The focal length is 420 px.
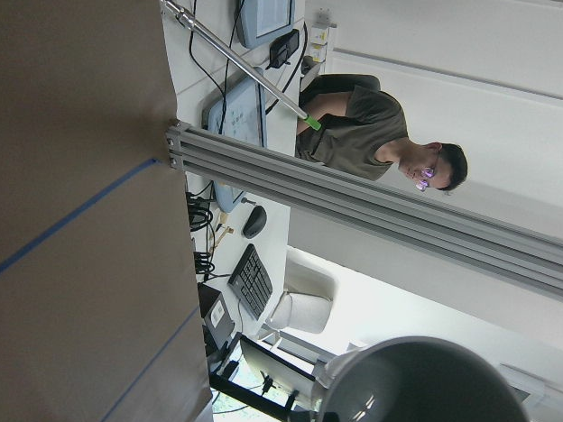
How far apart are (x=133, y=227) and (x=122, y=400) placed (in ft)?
1.094

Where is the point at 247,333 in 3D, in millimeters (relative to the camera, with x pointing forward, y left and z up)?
(1598, 129, -466)

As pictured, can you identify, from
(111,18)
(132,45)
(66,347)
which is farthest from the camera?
(66,347)

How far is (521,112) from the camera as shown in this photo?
2153mm

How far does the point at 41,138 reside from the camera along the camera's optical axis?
40.9 centimetres

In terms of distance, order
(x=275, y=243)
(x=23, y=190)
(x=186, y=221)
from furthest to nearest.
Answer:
(x=275, y=243)
(x=186, y=221)
(x=23, y=190)

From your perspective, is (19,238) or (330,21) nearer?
(19,238)

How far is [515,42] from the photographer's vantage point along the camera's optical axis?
6.524ft

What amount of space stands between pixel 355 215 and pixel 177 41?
1.404 feet

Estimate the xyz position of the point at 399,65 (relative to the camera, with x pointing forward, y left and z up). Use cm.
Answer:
(228.8, -64.3, 79.6)

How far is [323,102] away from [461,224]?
4.246 feet

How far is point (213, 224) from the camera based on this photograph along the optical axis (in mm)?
1028

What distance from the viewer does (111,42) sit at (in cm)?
44.8

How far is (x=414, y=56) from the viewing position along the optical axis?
2234mm

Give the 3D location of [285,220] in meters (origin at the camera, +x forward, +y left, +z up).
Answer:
(1.554, -0.015, -0.035)

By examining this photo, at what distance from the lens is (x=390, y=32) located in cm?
221.5

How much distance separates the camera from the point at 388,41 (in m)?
2.246

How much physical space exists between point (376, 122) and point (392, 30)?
82.0cm

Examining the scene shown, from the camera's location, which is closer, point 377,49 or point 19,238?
point 19,238

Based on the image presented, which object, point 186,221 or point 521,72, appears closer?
point 186,221

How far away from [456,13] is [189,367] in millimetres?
2001

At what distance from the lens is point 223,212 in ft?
3.321

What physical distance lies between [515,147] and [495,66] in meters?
0.466
